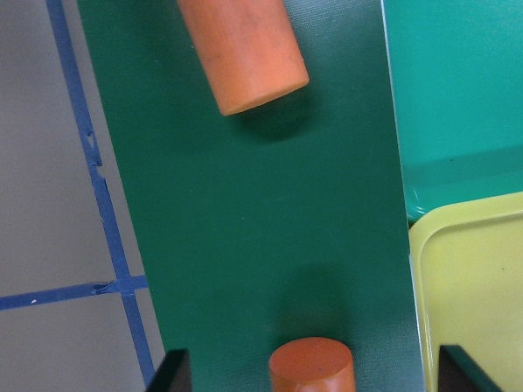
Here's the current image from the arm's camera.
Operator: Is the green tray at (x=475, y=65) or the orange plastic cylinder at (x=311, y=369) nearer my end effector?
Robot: the orange plastic cylinder
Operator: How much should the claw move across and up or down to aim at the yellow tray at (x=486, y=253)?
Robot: right by 6 inches, up by 0 inches
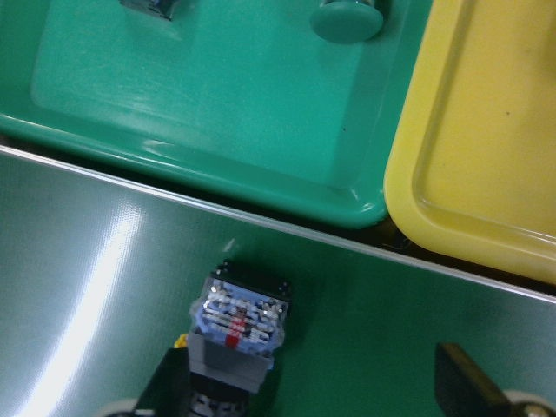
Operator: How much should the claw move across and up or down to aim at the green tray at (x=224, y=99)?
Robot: left by 2 inches, up by 4 inches
